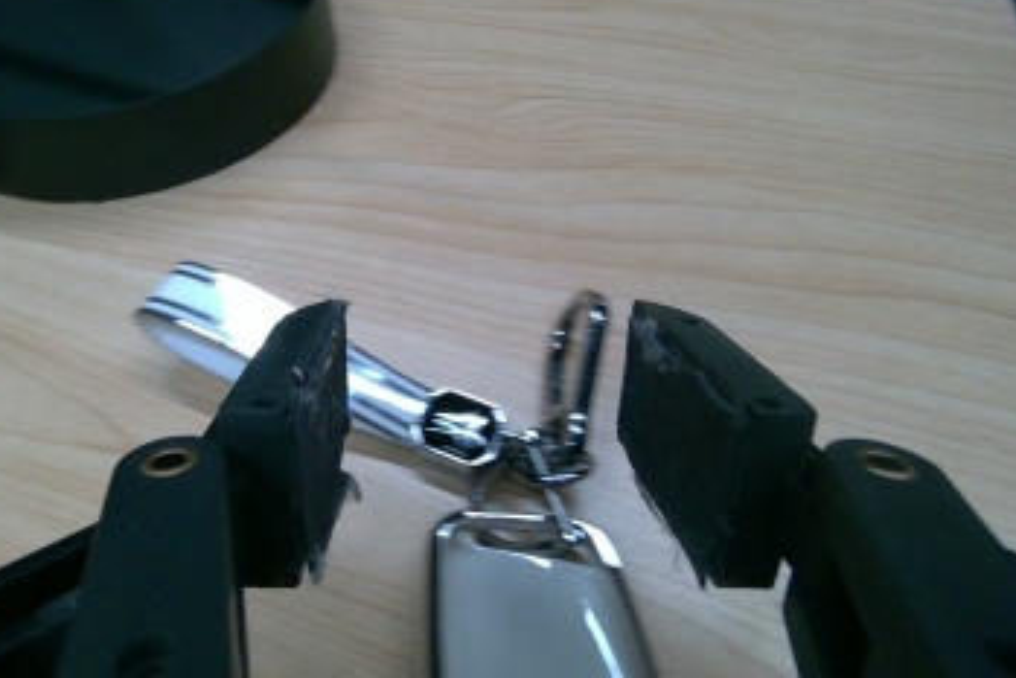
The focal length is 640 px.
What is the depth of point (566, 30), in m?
0.249
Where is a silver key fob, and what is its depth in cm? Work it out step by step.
Pixel: (534, 609)
Edge pixels: (432, 595), (627, 595)
Size in the image = 627 - 432 = 195 px
Real size ≈ 3.5 cm
Depth = focal length × real size / size in the image = 640 × 3.5 / 195 = 11.5 cm
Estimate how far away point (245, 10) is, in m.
0.263
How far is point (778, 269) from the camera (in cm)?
17.1
